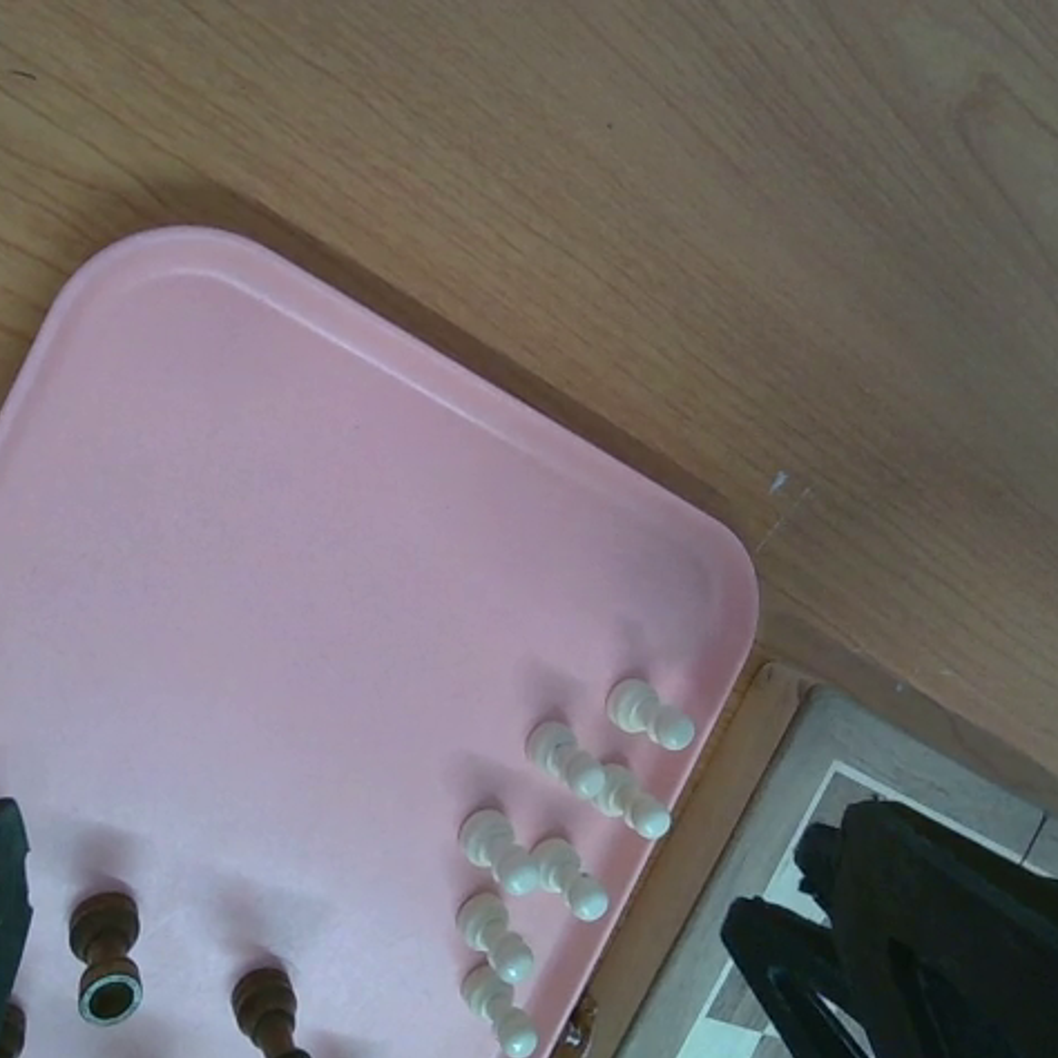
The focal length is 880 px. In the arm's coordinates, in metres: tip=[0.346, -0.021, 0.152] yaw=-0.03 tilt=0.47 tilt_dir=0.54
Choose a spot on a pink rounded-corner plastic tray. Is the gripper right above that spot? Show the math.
Pink rounded-corner plastic tray: at (266, 581)
Where the gripper would land: (215, 586)
Gap right in the image ≈ 0.013 m
Gap up in the image ≈ 0.000 m
Image right, in the arm's axes = (cos(yaw), sin(yaw)) = (cos(-0.03), sin(-0.03)) = (1.000, -0.030)
Image up, in the arm's axes = (-sin(yaw), cos(yaw)) = (0.030, 1.000)
Move = gap right * image right + gap up * image up = 0.013 * (1.000, -0.030) + 0.000 * (0.030, 1.000) = (0.013, 0.000) m
Goal = tip + move = (0.346, -0.021) + (0.013, 0.000) = (0.359, -0.021) m
Distance to move = sqrt(0.013^2 + 0.000^2) = 0.013 m
Lined up (within 0.02 m)? 0.013 < 0.02, so yes
